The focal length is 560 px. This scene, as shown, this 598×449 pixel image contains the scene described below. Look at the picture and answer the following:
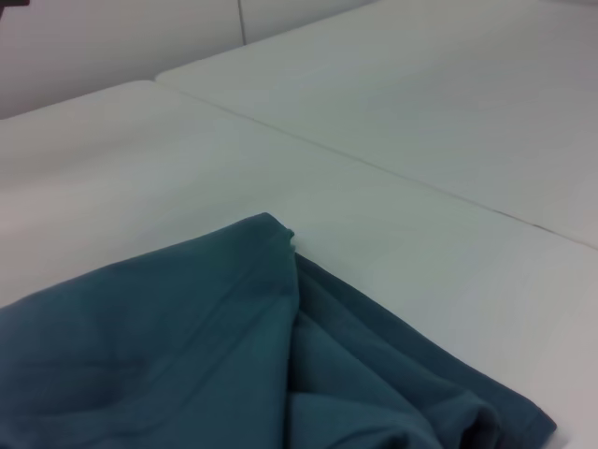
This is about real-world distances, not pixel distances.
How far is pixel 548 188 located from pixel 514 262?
0.11 meters

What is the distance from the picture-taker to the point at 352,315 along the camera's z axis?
1.081 ft

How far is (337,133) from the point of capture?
0.61 metres

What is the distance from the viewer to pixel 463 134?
57.7cm

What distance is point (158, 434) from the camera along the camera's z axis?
0.844 feet

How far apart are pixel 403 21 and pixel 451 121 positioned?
461 mm

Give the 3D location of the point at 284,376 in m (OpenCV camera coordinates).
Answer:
(-0.010, 0.074, 0.280)

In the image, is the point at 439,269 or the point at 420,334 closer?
the point at 420,334

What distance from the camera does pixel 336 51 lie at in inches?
34.67

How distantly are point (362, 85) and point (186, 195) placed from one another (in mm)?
322

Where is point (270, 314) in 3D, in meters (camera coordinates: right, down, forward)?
(-0.019, 0.050, 0.322)

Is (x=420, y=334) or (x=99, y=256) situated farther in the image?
(x=99, y=256)

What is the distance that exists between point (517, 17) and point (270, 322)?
0.83m

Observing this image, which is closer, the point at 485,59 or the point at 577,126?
the point at 577,126

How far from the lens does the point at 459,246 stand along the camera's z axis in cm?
41.1

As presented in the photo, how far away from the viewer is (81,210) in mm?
513

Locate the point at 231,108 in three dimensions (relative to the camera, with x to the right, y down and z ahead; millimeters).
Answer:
(-91, -149, 708)

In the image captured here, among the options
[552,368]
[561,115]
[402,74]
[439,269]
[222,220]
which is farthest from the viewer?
[402,74]

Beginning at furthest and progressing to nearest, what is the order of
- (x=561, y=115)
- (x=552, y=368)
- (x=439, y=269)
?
(x=561, y=115)
(x=439, y=269)
(x=552, y=368)

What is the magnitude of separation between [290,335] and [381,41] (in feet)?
2.32

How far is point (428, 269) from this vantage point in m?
0.39

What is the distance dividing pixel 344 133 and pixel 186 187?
0.599ft

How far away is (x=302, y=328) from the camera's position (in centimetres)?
31.2
